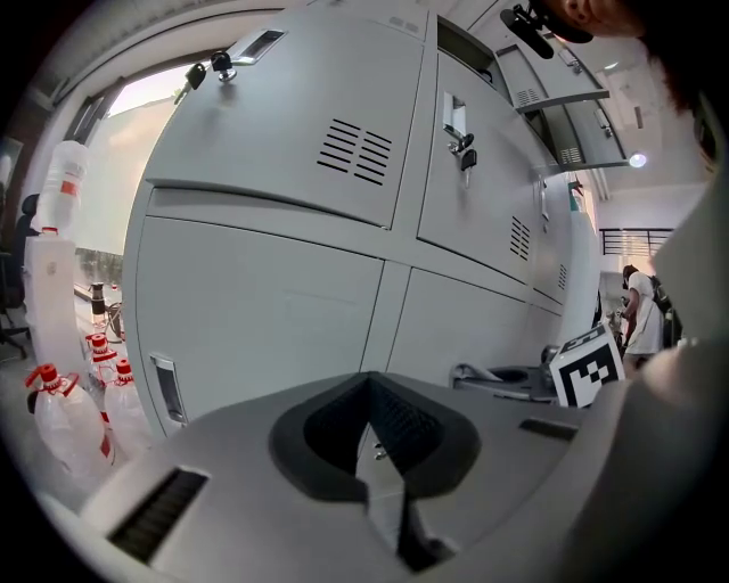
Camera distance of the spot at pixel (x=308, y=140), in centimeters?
roughly 12.5 centimeters
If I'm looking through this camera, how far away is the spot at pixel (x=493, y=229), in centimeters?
roughly 20.6 centimeters
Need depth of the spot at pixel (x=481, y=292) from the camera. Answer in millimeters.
roughly 209 millimeters
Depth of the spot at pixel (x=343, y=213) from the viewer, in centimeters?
roughly 14.7 centimeters
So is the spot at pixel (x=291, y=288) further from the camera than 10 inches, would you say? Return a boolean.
false
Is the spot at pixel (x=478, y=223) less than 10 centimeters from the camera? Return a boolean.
false
